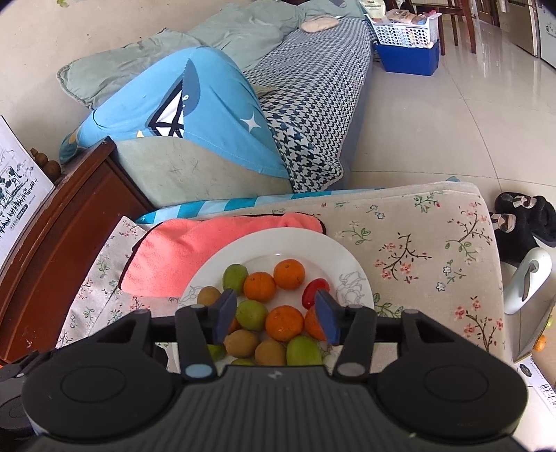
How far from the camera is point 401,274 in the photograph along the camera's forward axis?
8.87 inches

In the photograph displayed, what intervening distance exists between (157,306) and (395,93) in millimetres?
1388

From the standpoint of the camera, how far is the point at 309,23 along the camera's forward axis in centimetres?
108.1

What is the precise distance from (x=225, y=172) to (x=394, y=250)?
0.851ft

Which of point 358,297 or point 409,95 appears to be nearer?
point 358,297

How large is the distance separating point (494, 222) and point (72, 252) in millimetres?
884

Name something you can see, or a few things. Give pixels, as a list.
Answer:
- tomato [310, 292]

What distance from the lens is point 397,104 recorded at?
1.026 metres

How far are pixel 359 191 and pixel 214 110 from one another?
0.210 metres

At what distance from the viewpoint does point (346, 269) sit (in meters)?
0.234

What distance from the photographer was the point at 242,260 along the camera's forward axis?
0.957 ft

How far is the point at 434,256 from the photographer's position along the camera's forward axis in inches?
8.64

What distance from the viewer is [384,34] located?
107.0 centimetres

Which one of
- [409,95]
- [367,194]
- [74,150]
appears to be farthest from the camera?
[409,95]

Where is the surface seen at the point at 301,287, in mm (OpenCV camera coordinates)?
(26, 52, 248)

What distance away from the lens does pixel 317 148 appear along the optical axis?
45.0 cm

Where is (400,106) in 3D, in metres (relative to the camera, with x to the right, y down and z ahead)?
(0.593, -0.597, 1.005)

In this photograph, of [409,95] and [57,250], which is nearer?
[57,250]
